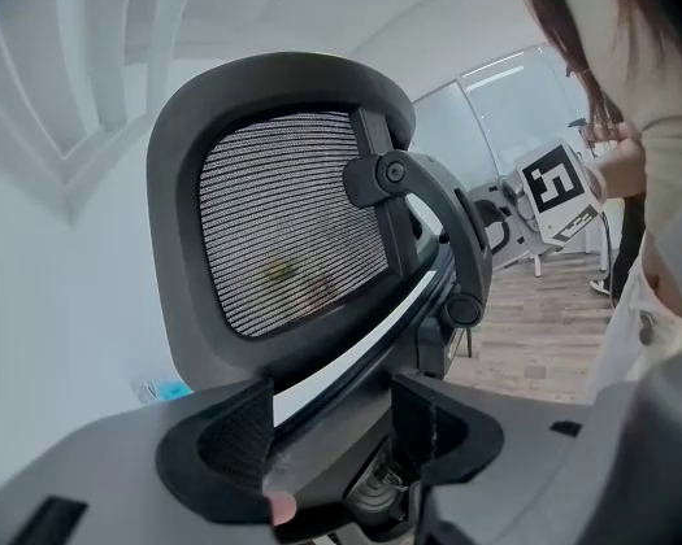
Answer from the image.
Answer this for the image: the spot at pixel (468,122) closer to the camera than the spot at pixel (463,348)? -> No
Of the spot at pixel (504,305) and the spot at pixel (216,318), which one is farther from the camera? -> The spot at pixel (504,305)
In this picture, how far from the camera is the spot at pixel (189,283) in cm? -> 7.7 cm
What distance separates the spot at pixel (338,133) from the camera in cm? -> 11.5 cm
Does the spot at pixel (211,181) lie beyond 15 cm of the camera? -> No
